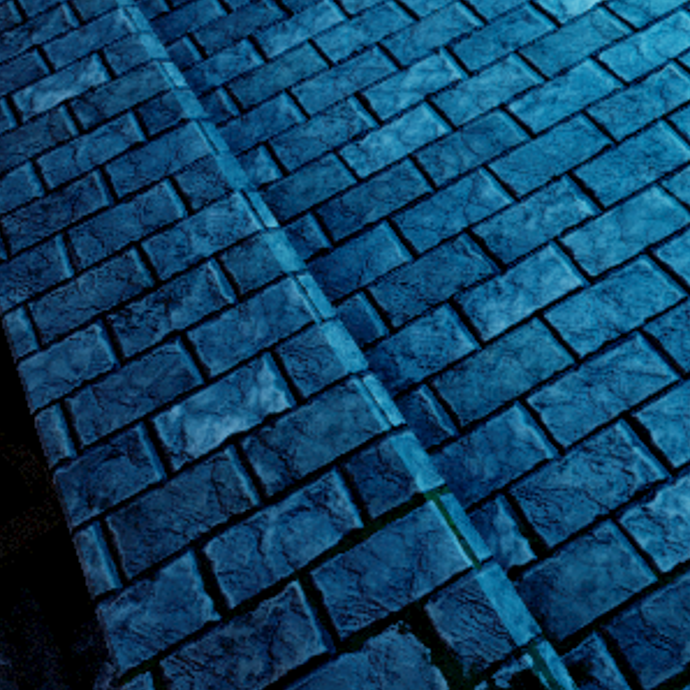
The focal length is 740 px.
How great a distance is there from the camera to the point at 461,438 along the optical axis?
200 centimetres

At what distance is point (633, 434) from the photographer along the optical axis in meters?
1.90

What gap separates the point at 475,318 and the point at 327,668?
42.6 inches

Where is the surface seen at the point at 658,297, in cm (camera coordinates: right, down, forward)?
(90, -13, 208)

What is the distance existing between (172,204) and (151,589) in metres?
1.13

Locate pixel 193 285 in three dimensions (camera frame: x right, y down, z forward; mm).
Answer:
(-417, -162, 2088)

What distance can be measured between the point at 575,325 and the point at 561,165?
606mm

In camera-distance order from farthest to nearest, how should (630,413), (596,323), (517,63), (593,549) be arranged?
(517,63) > (596,323) > (630,413) > (593,549)

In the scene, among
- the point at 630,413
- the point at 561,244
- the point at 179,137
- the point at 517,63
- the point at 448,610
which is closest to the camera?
the point at 448,610

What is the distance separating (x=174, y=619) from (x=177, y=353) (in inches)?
26.8

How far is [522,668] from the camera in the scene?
1.43 metres

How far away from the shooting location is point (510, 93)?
102 inches

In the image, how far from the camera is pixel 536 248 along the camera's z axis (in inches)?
88.6

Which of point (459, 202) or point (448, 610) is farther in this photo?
point (459, 202)

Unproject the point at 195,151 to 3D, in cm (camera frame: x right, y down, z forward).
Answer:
(-46, -60, 235)

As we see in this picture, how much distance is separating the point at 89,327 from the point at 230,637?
96cm

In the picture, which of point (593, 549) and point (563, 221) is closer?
point (593, 549)

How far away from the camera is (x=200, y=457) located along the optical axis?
182cm

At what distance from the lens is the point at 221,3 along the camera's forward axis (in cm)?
320

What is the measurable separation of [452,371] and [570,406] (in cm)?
34

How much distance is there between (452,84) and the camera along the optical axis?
2674 mm

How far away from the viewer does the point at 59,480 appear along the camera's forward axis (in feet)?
6.14

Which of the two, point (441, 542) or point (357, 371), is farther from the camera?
point (357, 371)
